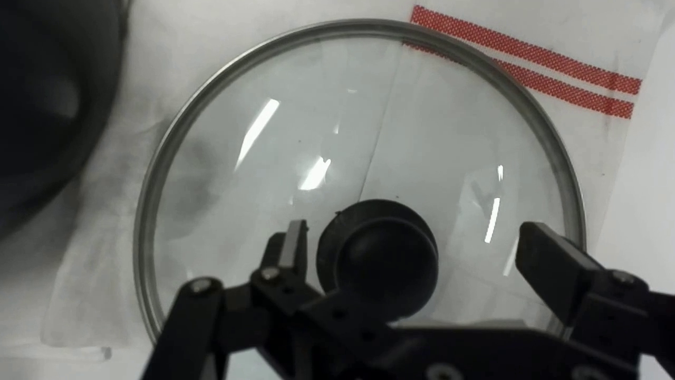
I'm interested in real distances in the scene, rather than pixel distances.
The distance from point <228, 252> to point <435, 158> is 13 centimeters.
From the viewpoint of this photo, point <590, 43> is 23 centimeters away.
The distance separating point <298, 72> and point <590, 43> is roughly 17 centimeters.
